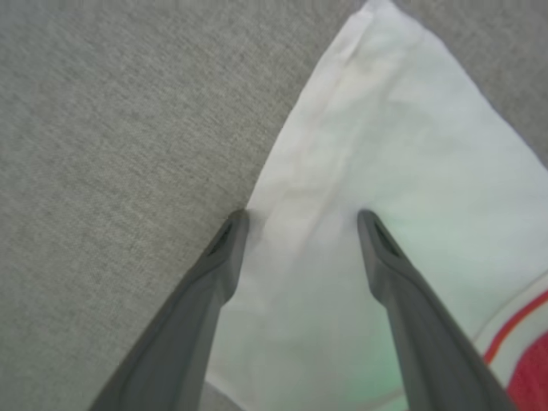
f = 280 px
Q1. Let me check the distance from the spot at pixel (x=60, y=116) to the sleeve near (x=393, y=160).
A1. 10.9 centimetres

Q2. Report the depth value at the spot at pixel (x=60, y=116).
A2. 9.2 centimetres

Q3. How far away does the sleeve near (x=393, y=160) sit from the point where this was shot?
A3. 9.2 centimetres

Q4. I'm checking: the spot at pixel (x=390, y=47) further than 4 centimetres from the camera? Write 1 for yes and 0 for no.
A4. 1

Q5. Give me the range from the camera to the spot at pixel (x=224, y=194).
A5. 9.7 centimetres

